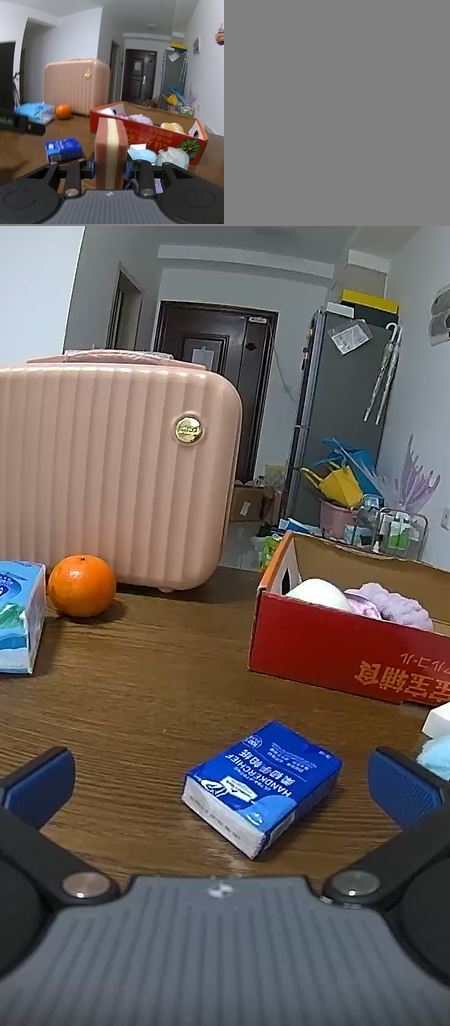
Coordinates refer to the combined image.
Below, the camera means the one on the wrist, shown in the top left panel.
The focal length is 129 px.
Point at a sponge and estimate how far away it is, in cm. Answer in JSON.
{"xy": [111, 151], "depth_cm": 10.4}
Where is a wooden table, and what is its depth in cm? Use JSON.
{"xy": [15, 155], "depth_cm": 23.2}
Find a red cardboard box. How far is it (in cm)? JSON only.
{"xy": [153, 136], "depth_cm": 29.1}
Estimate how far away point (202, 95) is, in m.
1.406
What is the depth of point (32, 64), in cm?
313.8
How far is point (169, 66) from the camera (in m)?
2.468
